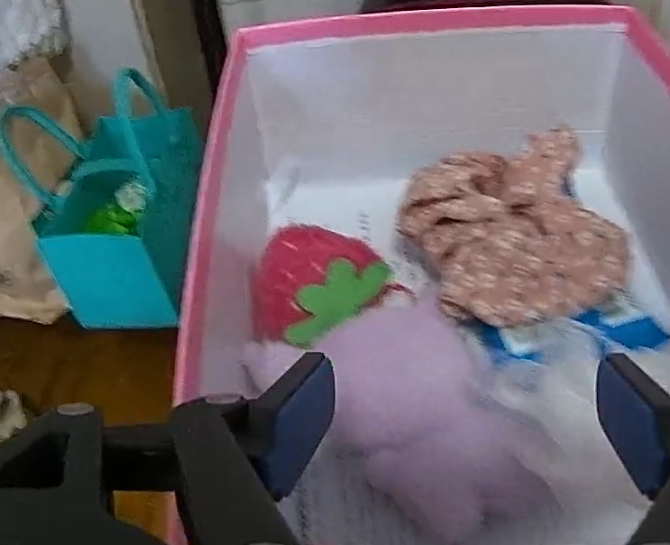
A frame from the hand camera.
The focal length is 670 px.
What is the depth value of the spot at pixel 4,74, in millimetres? 965 mm
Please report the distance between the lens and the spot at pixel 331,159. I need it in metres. 0.373 m
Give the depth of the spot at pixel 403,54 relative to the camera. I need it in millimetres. 324 mm
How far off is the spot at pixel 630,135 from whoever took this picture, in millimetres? 324 mm
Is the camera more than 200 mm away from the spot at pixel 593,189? yes
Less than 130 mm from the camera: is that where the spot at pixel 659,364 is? no
